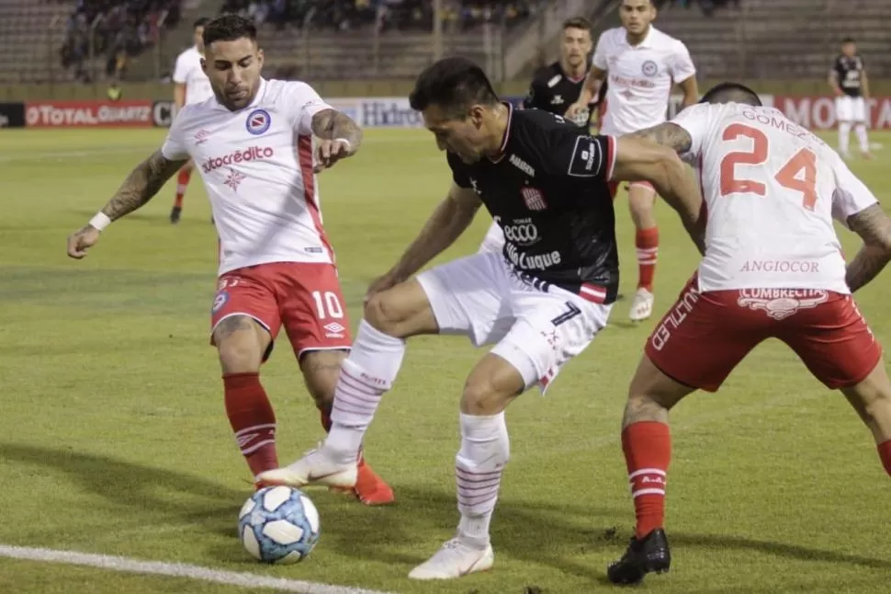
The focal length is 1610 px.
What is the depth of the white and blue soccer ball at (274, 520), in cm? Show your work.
Edges: (237, 525), (320, 525)
Actual size ≈ 30.6 cm
Size in the image = 320 − 237 = 83 px
Distance from the camera = focal length × actual size / size in the image = 1610 × 30.6 / 83 = 593.6 cm
